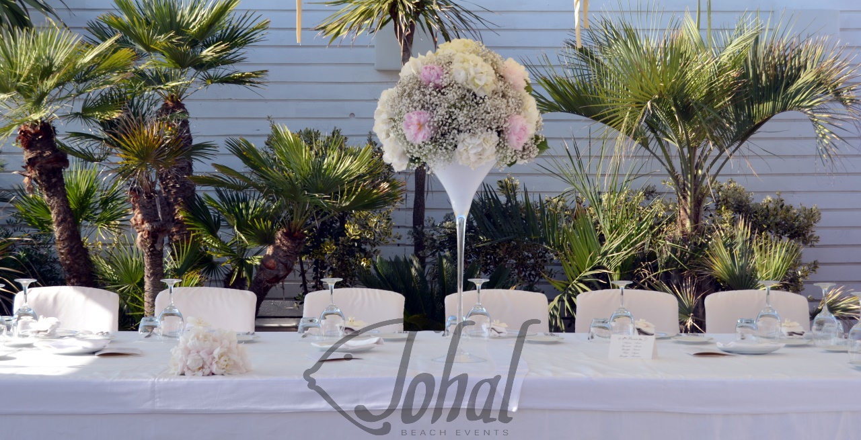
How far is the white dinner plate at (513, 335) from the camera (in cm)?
281.6
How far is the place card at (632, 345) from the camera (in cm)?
221.9
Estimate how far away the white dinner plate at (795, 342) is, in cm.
267.0
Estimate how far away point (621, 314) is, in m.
2.520
